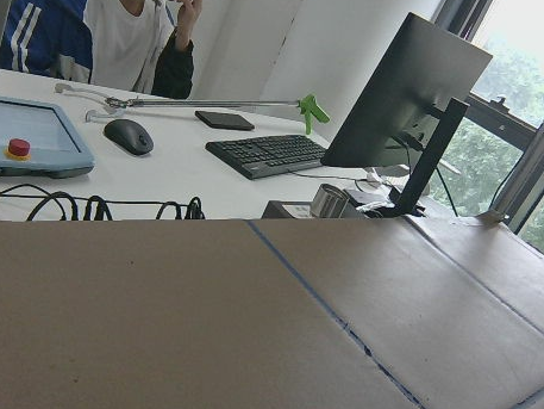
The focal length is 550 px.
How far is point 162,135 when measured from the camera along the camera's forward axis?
47.83 inches

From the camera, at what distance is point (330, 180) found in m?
1.410

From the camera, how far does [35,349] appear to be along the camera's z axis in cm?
45.2

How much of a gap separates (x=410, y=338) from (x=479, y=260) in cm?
42.7

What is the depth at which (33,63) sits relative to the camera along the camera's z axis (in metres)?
1.411

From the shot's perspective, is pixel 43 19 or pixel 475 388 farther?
pixel 43 19

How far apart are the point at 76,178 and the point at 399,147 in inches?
26.74

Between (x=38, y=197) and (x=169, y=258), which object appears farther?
(x=38, y=197)

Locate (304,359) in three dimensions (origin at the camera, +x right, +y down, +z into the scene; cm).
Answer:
(3.4, 16.1, 57.8)

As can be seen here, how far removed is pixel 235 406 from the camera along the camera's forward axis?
48.4 centimetres

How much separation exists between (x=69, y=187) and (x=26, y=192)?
0.243 ft

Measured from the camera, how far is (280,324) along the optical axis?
0.615m

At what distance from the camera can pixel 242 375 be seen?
0.522m

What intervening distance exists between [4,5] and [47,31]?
1073 mm

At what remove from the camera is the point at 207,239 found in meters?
0.709

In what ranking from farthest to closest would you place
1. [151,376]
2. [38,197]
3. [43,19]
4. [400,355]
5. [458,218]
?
[43,19]
[458,218]
[38,197]
[400,355]
[151,376]

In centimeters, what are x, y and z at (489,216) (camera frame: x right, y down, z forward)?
(52.2, 2.9, 130.5)

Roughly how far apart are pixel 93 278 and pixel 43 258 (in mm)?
51

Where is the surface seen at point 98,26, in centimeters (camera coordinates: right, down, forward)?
(-46.4, -47.5, 149.7)

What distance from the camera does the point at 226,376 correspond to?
51.2 centimetres

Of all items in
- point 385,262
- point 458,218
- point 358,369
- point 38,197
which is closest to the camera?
point 358,369

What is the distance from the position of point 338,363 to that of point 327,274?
0.580 feet

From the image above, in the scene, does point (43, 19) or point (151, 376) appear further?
point (43, 19)
